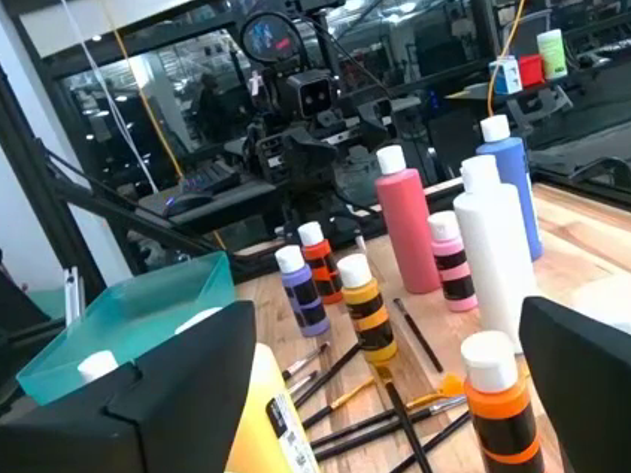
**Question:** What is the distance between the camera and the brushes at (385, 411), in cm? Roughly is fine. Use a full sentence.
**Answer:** In camera coordinates, the brushes at (385, 411) has a depth of 38 cm.

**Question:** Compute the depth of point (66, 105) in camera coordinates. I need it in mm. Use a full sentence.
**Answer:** Seen from the camera, point (66, 105) lies at a depth of 3454 mm.

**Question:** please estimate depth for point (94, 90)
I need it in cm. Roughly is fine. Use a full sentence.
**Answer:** The estimated depth of point (94, 90) from the camera is 341 cm.

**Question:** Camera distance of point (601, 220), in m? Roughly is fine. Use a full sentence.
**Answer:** The range from the camera to point (601, 220) is 0.57 m.

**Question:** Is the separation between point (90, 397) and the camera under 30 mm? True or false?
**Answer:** false

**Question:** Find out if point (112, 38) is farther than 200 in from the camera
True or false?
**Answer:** false

